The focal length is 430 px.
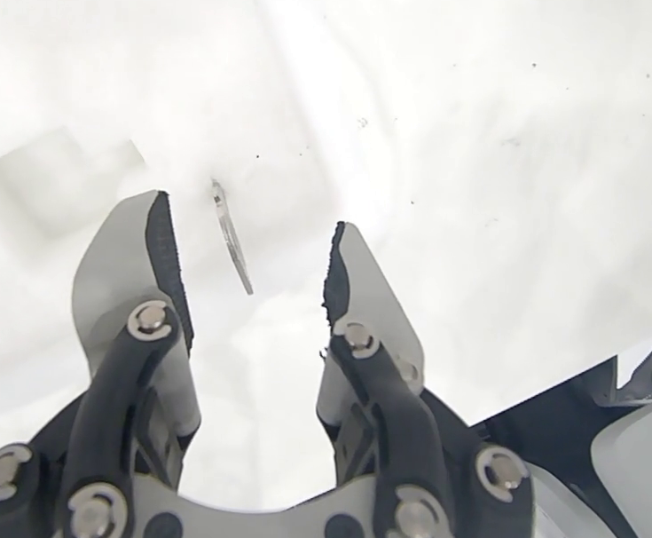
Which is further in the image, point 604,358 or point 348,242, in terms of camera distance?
point 604,358

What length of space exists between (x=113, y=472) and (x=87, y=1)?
0.436 feet

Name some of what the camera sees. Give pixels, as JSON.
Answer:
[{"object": "small silver key", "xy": [233, 243]}]

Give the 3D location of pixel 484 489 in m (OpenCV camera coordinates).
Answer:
(0.026, 0.036, 0.075)

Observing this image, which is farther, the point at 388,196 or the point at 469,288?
the point at 469,288

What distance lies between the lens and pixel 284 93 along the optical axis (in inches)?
6.55

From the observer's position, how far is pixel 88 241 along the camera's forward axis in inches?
6.34

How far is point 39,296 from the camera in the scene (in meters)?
0.17

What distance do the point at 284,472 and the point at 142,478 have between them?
0.26 meters

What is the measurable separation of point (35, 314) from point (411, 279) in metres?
0.19

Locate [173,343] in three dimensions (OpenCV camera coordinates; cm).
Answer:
(-3.1, 1.5, 8.5)

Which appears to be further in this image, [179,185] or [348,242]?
[179,185]

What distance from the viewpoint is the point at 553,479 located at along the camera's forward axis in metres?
0.46

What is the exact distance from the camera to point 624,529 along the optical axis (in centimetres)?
39.9

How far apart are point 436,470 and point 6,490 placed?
69 millimetres

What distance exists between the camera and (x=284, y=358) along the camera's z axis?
9.78 inches

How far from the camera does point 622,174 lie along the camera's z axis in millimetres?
243

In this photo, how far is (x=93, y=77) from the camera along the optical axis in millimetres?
127
